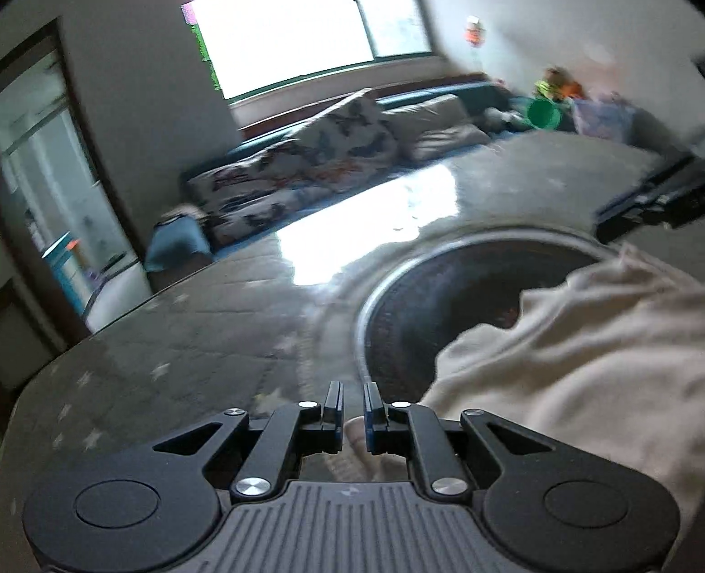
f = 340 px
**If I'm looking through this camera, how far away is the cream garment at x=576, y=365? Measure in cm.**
approximately 16 cm

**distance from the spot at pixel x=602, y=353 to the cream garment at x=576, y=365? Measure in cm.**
approximately 2 cm

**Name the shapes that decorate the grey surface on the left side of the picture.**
pale stars

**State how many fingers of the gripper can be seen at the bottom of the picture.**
There are two gripper fingers at the bottom.

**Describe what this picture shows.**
A black gripper faces a cream cloth on a shiny grey surface with a dark round area, with a cushioned sofa beneath a bright window in the background.

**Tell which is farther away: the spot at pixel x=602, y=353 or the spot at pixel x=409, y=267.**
the spot at pixel x=409, y=267

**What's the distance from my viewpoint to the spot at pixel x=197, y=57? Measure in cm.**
approximately 138 cm

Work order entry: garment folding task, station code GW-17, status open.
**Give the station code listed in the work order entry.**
The station code is GW-17.

